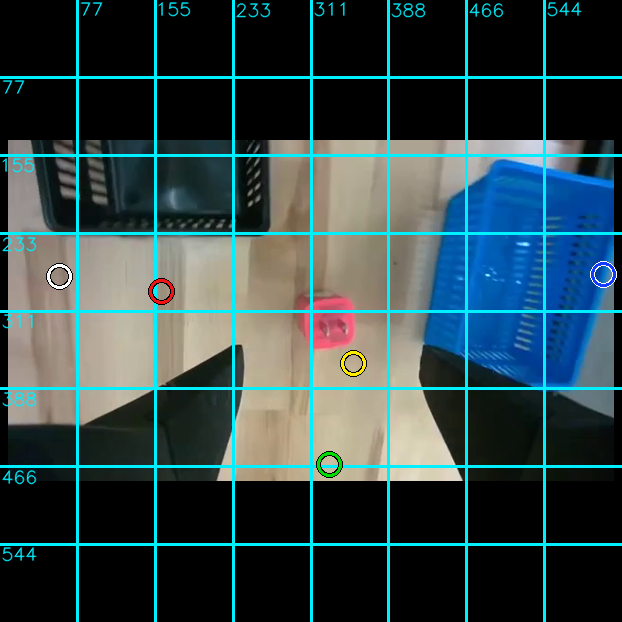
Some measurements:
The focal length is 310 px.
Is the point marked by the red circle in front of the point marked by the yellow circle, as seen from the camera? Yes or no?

Yes.

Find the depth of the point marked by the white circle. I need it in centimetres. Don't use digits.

Twenty-one centimetres.

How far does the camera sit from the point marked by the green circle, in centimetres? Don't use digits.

Twenty-seven centimetres.

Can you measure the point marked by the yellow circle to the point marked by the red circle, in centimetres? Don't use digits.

Sixteen centimetres.

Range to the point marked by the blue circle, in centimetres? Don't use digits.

Twenty-three centimetres.

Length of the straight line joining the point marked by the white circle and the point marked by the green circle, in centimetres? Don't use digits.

Twenty-six centimetres.

